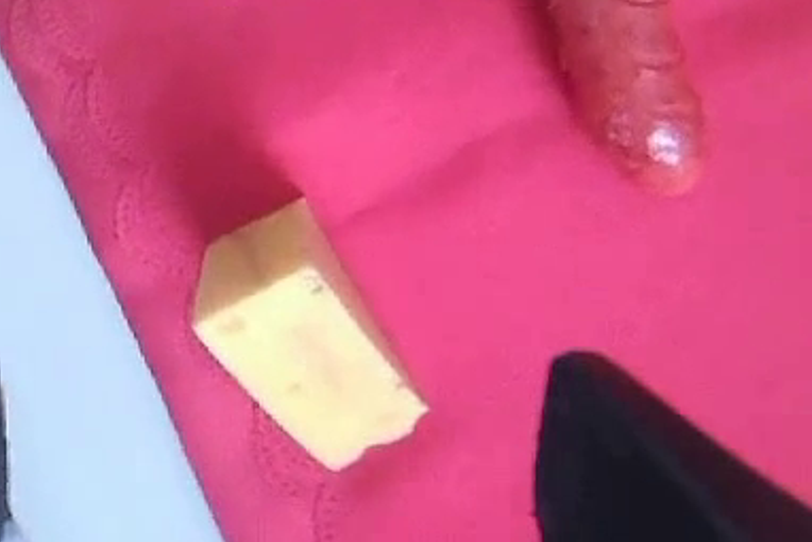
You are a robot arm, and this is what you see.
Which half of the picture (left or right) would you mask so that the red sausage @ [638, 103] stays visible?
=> Left.
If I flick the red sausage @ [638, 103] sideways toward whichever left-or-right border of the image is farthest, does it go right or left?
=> Left.
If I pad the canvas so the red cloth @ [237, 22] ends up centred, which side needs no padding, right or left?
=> Right.
